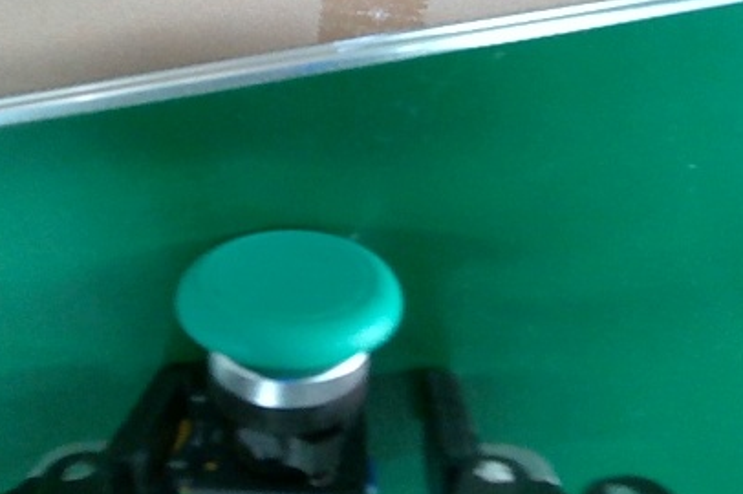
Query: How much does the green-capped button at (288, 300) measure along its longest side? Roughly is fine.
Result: The physical length of the green-capped button at (288, 300) comes to roughly 4 centimetres.
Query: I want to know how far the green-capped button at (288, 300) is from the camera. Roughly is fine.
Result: The range from the camera to the green-capped button at (288, 300) is 12 centimetres.
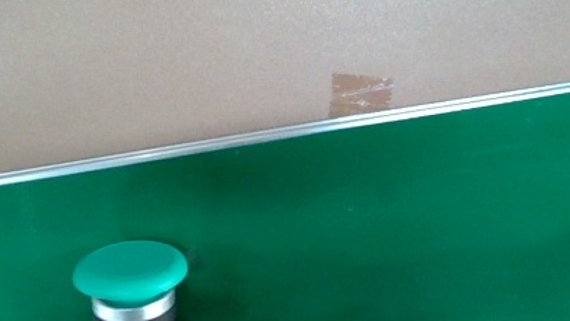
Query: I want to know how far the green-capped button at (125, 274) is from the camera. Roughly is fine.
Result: The range from the camera to the green-capped button at (125, 274) is 19 centimetres.
